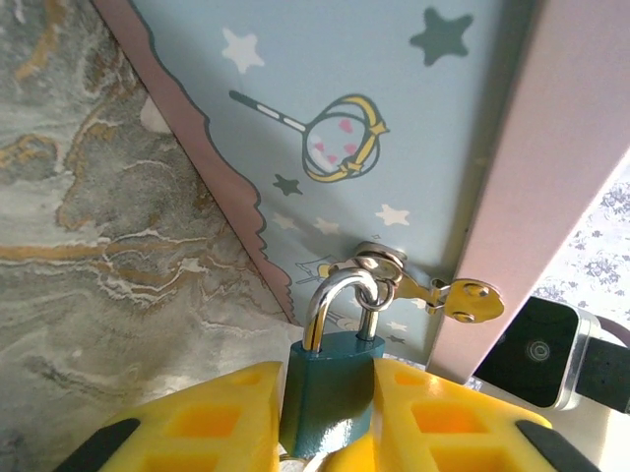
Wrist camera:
Between the pastel-blue cartoon tin @ 394,109 and the small blue padlock @ 329,393, the one more in the foreground is the pastel-blue cartoon tin.
The distance from the small blue padlock @ 329,393 to the spot at pixel 94,324 is two inches.
A straight line from the spot at pixel 379,446 to the spot at pixel 105,135 would be three inches long.
Looking through the camera, the spot at pixel 379,446 is about three inches away.
